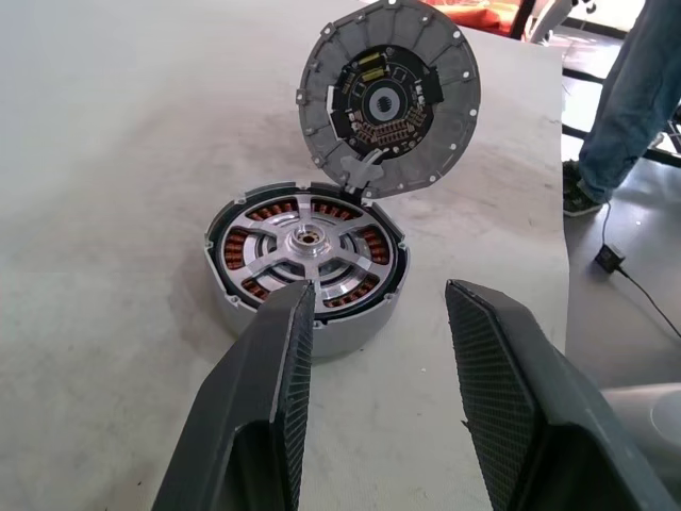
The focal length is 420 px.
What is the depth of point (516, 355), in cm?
6.7
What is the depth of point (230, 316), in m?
0.17
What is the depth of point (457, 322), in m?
0.10
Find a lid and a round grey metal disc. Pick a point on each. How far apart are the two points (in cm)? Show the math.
Lid: pixel (388, 93), depth ≈ 19.8 cm
Round grey metal disc: pixel (408, 23), depth ≈ 18.3 cm
Difference in the image plane ≈ 2.6 cm
Depth difference = 19.8 - 18.3 = 1.5 cm
Straight-line distance = √(difference in the image plane² + depth difference²) = √(2.6² + 1.5²) = 3.0 cm
